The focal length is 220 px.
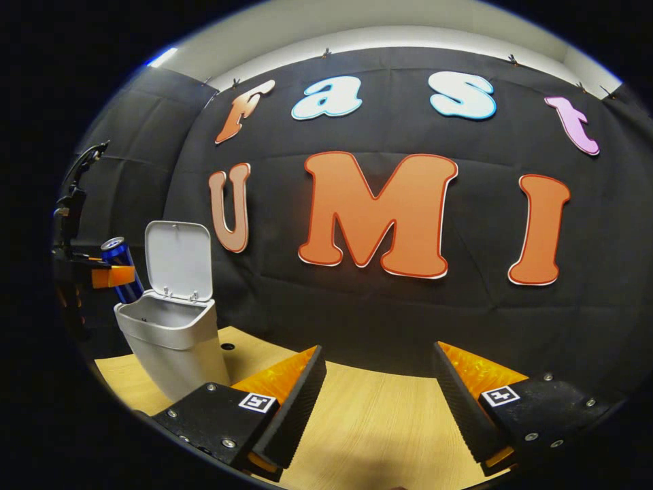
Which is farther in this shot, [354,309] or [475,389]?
[354,309]

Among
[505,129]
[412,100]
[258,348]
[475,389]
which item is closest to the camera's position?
[475,389]

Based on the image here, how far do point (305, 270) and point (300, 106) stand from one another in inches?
22.60

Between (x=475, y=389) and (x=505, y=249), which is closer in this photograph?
(x=475, y=389)

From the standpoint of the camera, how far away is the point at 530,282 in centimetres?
32.0

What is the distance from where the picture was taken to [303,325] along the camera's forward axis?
1.996 ft

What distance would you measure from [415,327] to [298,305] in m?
0.329

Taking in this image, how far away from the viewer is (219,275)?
756 millimetres

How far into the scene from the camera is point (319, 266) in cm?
54.1

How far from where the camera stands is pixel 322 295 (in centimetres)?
55.2

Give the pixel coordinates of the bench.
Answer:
[369,429]

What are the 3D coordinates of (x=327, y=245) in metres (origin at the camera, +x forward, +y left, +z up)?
(0.517, -0.002, -0.001)

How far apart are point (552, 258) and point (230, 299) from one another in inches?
39.89

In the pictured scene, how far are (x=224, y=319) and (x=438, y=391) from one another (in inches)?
33.64

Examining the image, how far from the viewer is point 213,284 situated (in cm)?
78.6

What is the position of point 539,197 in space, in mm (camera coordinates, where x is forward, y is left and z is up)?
(293, -459, 129)

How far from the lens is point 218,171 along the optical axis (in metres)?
0.729

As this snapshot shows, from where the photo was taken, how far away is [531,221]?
0.309 metres
